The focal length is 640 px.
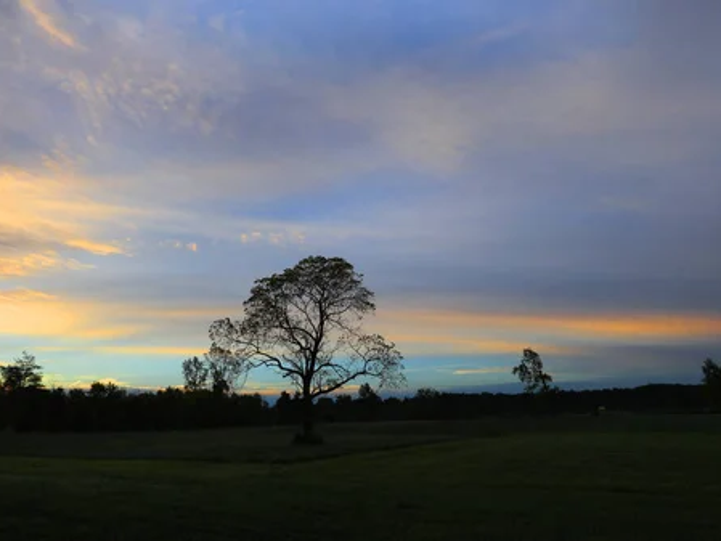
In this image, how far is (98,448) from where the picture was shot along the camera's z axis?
54.0 m

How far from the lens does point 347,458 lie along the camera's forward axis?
133 feet

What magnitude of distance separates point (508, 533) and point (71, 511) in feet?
34.0

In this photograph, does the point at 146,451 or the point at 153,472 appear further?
the point at 146,451

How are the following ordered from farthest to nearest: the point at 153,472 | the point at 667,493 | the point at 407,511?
the point at 153,472 → the point at 667,493 → the point at 407,511

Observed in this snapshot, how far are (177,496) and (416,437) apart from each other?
4148 cm

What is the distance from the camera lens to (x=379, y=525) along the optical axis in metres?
15.8

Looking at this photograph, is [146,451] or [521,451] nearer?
[521,451]

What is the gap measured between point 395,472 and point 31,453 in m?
32.2

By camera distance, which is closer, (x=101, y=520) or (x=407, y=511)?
(x=101, y=520)

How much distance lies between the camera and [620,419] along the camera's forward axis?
73377 mm

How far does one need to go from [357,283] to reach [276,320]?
22.5 feet

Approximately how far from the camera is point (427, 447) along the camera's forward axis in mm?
46929

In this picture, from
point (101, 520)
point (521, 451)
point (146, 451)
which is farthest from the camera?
point (146, 451)

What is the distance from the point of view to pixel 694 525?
16093 mm

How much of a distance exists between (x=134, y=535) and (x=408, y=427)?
63.8 meters

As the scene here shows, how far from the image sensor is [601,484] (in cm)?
2346

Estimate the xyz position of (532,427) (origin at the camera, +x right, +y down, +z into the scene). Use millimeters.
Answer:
(17677, 16292, 67083)

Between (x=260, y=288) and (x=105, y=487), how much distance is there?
29.3 metres

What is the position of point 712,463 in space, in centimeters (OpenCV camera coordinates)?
(1528, 841, 2865)

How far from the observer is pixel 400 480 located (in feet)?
85.7

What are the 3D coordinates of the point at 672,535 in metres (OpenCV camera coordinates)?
(7.14, 6.10, 15.08)

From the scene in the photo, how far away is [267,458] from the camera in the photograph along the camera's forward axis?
40353 mm
